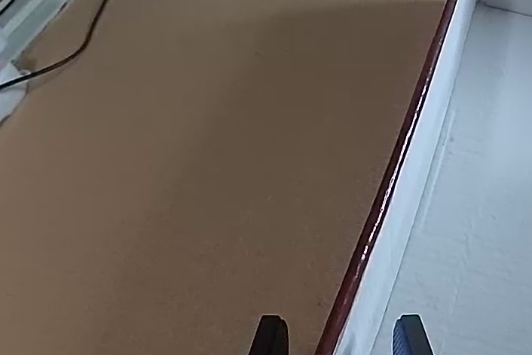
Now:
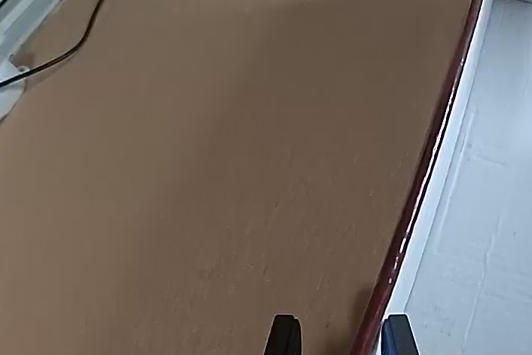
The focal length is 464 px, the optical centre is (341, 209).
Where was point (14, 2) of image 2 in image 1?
[16, 9]
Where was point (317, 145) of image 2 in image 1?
[308, 141]
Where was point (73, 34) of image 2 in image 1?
[73, 41]
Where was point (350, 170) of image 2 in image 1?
[339, 163]
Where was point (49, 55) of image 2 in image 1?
[49, 60]
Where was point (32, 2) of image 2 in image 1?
[33, 10]
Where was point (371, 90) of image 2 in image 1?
[358, 92]
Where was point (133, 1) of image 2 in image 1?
[131, 11]
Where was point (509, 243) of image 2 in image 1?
[489, 227]
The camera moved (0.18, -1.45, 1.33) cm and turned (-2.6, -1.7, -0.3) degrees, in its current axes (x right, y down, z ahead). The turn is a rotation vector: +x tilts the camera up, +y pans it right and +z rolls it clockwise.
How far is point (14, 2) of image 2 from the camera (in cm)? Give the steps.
In image 1: (16, 9)
Lens distortion: too large to triangulate
Depth by eye ~ 30.2 cm
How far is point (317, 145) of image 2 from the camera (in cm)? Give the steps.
In image 1: (308, 141)
Lens distortion: small
With the camera's turn undone = (308, 141) rotated by (2.6, 1.7, 0.3) degrees = (322, 119)
Disparity in y = 119 - 145 = -26 px
Pixels from centre = 119 - 209 = -90 px
Depth = (focal length * move down - pixels from centre * move ahead) / disparity = (464 * (-1.45) - (-90) * 1.33) / (-26) = (-672.8 - (-119.7)) / (-26) = -553.1 / (-26) = 21.3 cm
